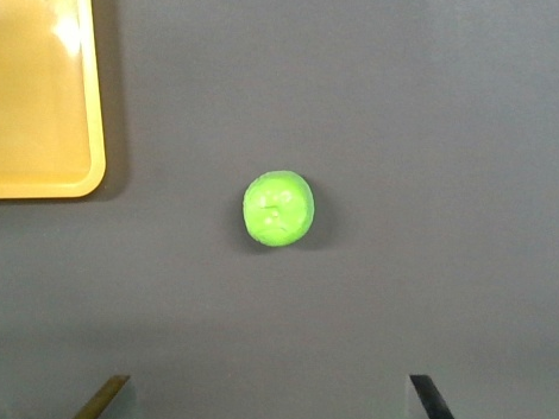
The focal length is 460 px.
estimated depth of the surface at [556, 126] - 47.0 cm
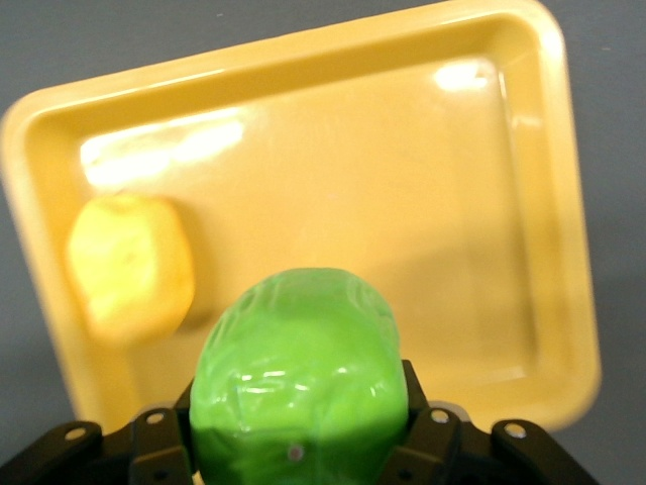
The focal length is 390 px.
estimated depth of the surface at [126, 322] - 21.3 cm
